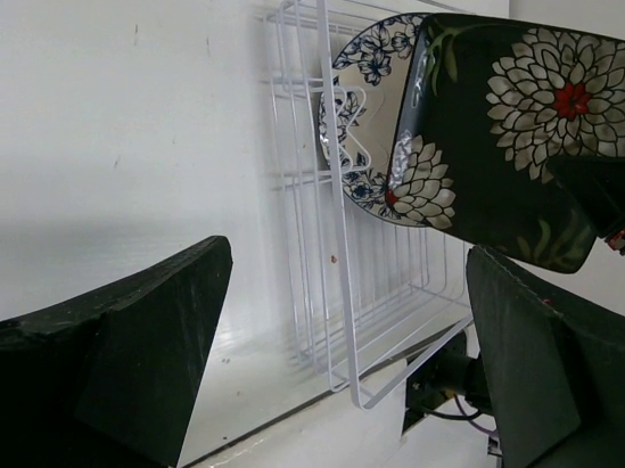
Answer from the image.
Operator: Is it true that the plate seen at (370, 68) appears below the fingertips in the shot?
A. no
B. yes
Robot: A
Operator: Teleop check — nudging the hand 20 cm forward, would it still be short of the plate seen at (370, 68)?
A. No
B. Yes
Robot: B
